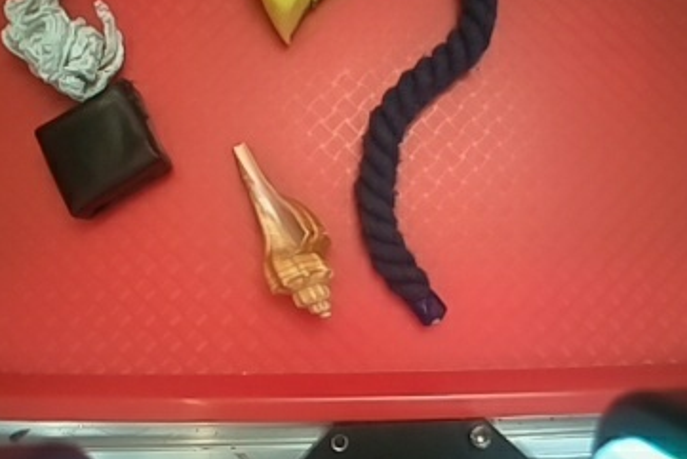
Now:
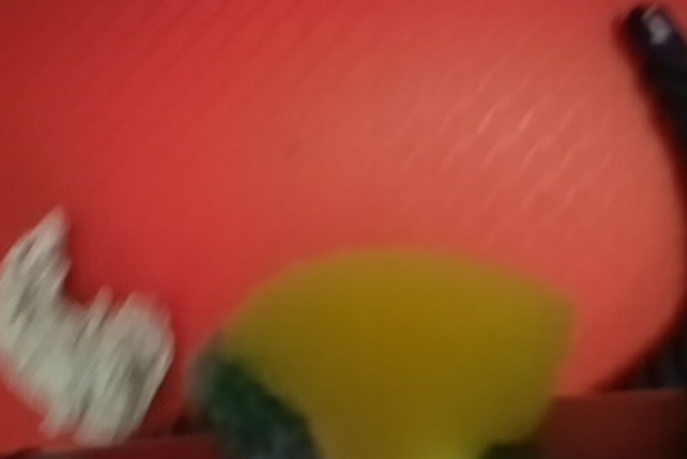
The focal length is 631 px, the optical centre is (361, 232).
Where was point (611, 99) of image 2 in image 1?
out of view
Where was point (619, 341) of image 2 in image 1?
[417, 51]
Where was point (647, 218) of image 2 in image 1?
out of view
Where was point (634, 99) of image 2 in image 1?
out of view
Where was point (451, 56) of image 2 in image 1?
out of view
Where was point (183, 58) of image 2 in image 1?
out of view
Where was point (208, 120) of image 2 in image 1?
out of view
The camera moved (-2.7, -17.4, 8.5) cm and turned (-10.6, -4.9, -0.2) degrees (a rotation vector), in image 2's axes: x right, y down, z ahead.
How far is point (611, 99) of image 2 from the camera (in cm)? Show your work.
Same point in image 1: out of view, so can't triangulate
Depth by eye ~ 18.5 cm
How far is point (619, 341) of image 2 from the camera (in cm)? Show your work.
Same point in image 1: (417, 51)
Lens distortion: small
With the camera's turn undone = (417, 51) rotated by (10.6, 4.9, 0.2) degrees = (479, -87)
Disparity in y = -87 - 341 = -428 px
Pixels from centre = -87 - 232 = -319 px
Depth = (focal length * move down - pixels from centre * move ahead) / disparity = (631 * (-17.4) - (-319) * 8.5) / (-428) = (-10979.4 - (-2711.5)) / (-428) = -8267.9 / (-428) = 19.3 cm
